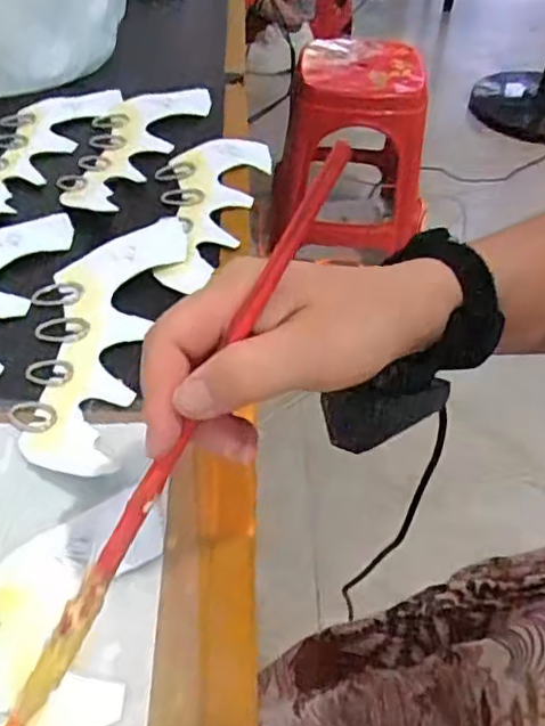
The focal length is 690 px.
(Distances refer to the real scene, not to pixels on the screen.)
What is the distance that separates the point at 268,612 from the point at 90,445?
925 millimetres

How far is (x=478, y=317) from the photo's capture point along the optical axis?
298 millimetres

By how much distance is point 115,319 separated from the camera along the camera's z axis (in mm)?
442

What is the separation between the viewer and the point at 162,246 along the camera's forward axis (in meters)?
0.488

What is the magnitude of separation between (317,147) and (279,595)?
98.3 cm

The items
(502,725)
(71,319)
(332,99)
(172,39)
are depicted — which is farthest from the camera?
(332,99)

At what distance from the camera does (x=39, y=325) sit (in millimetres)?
440

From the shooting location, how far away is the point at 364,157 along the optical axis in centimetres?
186.6

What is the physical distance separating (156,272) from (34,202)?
13.6 centimetres

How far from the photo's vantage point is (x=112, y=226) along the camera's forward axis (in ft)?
1.673

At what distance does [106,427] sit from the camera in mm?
384

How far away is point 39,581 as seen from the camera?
313 millimetres

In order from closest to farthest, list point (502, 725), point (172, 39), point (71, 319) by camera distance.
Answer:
point (502, 725) < point (71, 319) < point (172, 39)

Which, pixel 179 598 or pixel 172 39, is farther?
pixel 172 39

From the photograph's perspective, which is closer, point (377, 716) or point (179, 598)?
point (179, 598)

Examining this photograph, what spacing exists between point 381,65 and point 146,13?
0.761 m

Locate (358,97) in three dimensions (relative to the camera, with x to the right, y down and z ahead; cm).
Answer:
(18.7, -58.0, 148.6)

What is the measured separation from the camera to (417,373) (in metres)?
0.309

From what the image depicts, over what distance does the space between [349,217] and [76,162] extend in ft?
3.908

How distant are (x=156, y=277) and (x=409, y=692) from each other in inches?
12.37

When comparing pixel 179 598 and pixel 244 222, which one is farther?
pixel 244 222

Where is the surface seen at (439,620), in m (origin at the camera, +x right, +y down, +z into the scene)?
(0.104, 0.161, 0.449)

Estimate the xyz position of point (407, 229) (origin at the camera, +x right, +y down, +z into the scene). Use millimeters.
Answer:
(328, -326, 1681)
